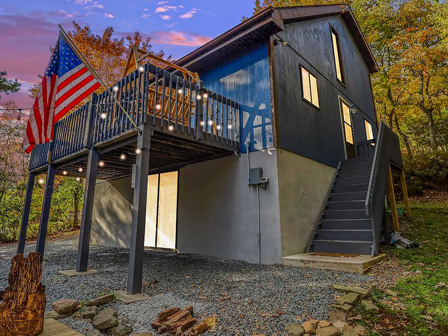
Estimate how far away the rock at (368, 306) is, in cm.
301.0
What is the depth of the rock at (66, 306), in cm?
318.4
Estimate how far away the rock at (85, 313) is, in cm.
308.6
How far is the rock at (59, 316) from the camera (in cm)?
309.8
